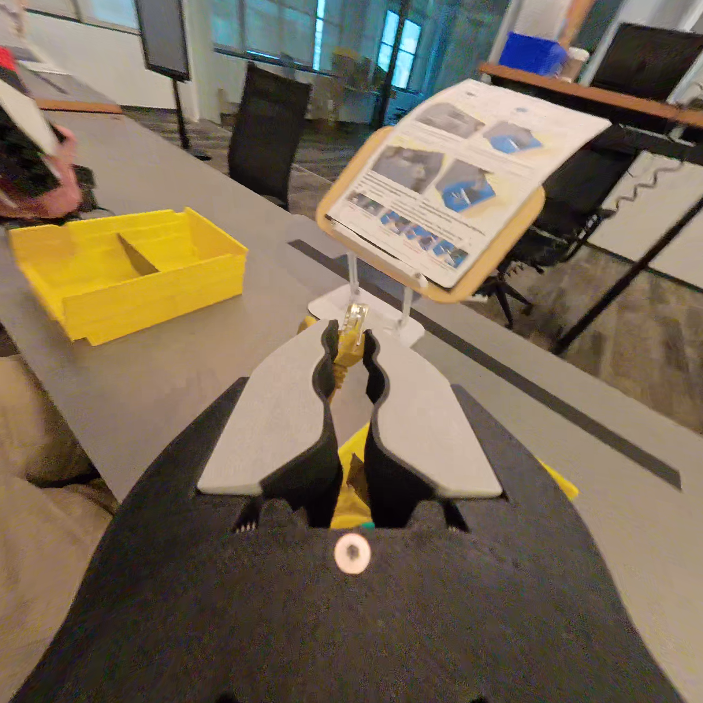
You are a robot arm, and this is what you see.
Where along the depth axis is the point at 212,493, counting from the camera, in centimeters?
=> Its depth is about 6.2 cm.
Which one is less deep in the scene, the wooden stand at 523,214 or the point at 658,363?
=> That's the wooden stand at 523,214.
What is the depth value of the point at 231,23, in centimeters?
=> About 420.0 cm from the camera.
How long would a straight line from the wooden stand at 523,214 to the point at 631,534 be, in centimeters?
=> Straight line: 47.5 cm.
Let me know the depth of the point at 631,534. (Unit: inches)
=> Approximately 16.1 in.
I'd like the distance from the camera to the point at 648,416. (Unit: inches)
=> About 23.4 in from the camera.
